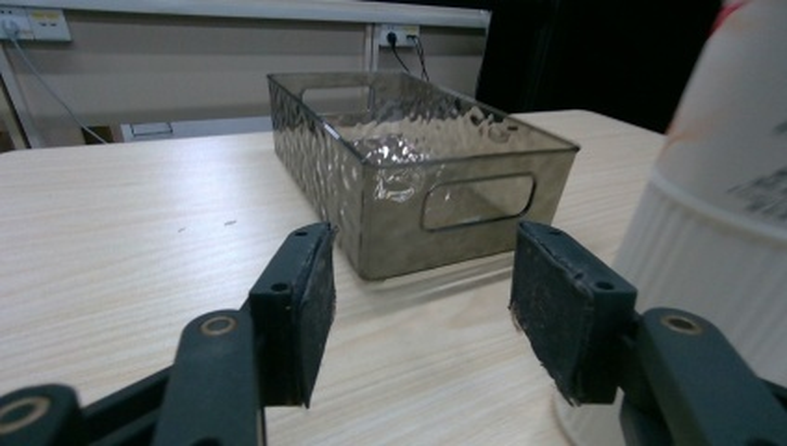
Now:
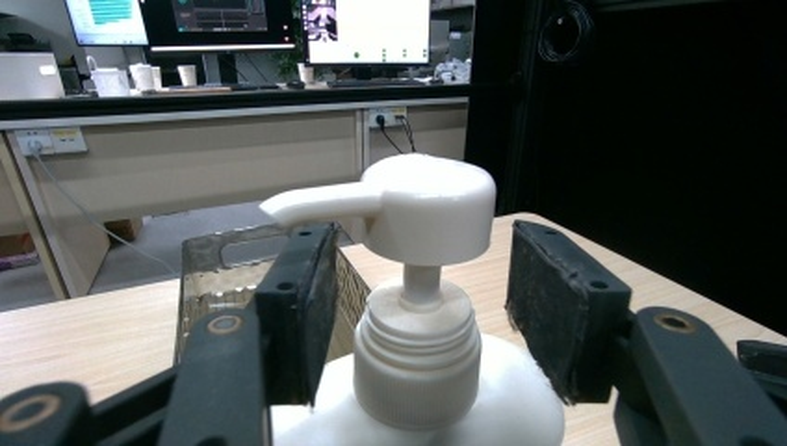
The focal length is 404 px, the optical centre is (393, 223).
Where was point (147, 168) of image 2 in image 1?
[140, 68]
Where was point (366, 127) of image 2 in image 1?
[376, 44]
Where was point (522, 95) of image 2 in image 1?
[548, 16]
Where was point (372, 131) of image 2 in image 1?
[382, 49]
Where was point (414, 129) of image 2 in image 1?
[427, 52]
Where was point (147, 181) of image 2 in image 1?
[140, 83]
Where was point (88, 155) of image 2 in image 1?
[72, 46]
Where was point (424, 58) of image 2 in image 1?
out of view
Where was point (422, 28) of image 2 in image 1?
out of view
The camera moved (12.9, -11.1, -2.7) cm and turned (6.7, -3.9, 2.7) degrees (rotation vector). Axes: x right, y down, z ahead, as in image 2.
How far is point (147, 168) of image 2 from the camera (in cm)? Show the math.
In image 1: (140, 68)
Lens distortion: small
Corrected for the turn = (140, 68) rotated by (-6.7, 3.9, -2.7) degrees = (179, 135)
Shift in y = 135 - 168 = -33 px
Pixels from centre = 135 - 223 = -88 px
Depth = (focal length * move down - pixels from centre * move ahead) / shift = (404 * (-11.1) - (-88) * (-2.7)) / (-33) = (-4484.4 - 237.6) / (-33) = -4722 / (-33) = 143.1 cm
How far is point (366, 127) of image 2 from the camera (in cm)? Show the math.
In image 1: (376, 44)
Lens distortion: small
Corrected for the turn = (376, 44) rotated by (-6.7, 3.9, -2.7) degrees = (397, 98)
Shift in x = 397 - 366 = 31 px
Pixels from centre = 397 - 393 = 4 px
Depth = (focal length * move right - pixels from centre * move ahead) / shift = (404 * 12.9 - 4 * (-2.7)) / 31 = (5211.6 - (-10.8)) / 31 = 5222.4 / 31 = 168.5 cm
